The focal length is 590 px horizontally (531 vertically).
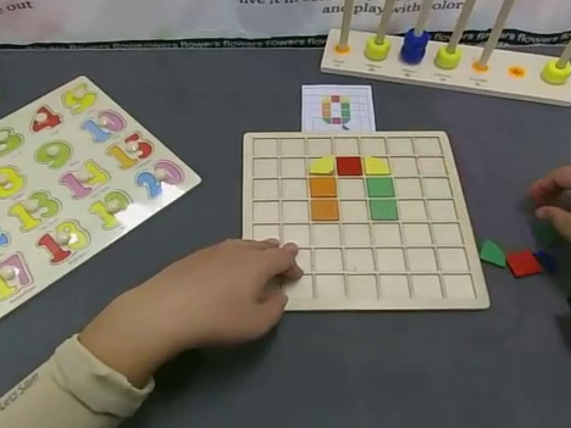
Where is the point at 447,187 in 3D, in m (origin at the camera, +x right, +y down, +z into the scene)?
(0.166, -0.031, 0.616)

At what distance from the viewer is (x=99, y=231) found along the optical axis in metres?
0.58

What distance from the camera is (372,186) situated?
2.015 ft

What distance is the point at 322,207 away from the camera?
0.60 meters

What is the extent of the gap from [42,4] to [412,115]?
0.45m

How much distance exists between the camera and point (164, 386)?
1.670ft

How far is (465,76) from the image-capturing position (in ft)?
2.27

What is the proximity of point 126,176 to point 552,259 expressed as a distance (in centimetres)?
43.0

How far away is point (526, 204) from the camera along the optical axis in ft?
1.96

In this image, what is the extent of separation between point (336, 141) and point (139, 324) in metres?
0.33

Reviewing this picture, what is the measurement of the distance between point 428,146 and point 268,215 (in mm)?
197

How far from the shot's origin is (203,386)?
20.21 inches

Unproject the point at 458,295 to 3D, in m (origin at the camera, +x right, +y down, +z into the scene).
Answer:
(0.158, 0.081, 0.558)

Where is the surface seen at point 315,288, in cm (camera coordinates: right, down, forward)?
(2.7, 7.5, 55.7)

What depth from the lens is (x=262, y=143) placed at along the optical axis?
64.3 centimetres

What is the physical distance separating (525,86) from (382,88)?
0.17 meters

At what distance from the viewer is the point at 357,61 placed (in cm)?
70.0
